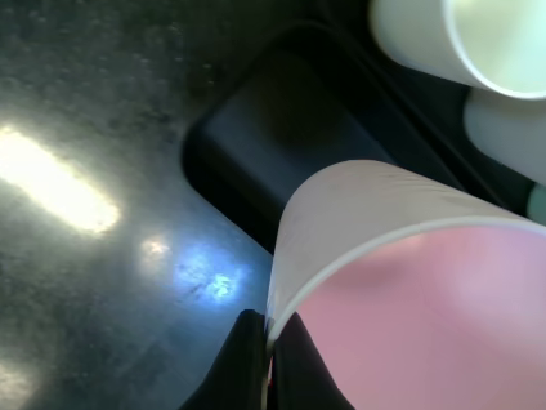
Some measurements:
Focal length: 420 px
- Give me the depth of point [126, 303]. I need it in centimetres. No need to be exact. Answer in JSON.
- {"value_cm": 23}
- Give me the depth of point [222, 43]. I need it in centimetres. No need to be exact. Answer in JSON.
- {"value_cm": 21}
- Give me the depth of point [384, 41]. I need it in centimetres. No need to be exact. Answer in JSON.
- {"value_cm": 21}
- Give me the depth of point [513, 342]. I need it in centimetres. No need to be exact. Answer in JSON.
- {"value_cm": 12}
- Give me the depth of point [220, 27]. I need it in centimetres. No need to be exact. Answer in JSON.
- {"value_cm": 21}
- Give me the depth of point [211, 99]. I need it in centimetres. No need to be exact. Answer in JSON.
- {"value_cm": 21}
